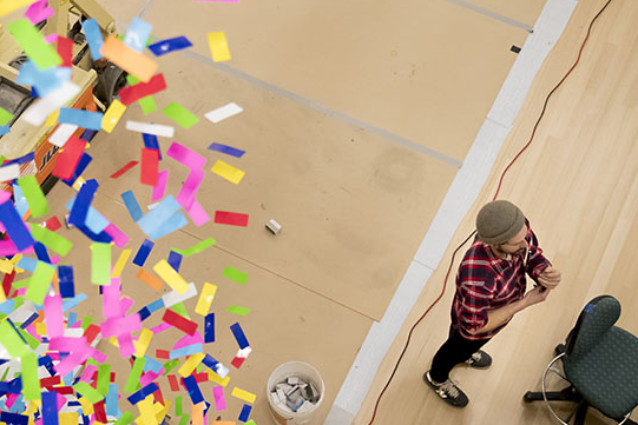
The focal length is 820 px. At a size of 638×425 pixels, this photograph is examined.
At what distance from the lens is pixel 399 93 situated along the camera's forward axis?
4176mm

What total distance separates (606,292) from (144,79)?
2807 mm

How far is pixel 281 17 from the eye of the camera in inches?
168

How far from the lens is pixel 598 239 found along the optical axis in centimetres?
397

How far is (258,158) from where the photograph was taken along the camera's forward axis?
12.7 ft

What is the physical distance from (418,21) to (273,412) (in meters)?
2.22

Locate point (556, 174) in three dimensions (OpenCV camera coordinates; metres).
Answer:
(1.11, -0.17, 4.11)

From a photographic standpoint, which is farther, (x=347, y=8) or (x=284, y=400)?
(x=347, y=8)

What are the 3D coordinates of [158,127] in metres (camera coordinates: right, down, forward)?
(-0.41, -0.22, 2.08)

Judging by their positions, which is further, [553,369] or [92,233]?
[553,369]

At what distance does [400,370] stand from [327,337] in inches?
13.5

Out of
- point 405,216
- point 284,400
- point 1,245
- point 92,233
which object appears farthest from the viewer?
point 405,216

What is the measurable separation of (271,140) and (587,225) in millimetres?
1514

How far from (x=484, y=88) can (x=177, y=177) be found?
1624mm

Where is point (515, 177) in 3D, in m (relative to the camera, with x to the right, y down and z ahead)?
(0.92, -0.16, 4.08)

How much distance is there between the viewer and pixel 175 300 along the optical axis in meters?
2.29

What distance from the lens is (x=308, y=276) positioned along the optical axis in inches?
143

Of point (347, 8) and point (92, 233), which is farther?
point (347, 8)

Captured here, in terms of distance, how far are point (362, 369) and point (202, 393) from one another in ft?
2.74

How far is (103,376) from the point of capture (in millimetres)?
2309

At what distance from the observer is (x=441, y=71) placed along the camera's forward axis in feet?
14.0

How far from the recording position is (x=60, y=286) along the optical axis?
191 centimetres

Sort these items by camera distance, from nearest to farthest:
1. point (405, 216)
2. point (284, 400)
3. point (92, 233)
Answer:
point (92, 233) → point (284, 400) → point (405, 216)
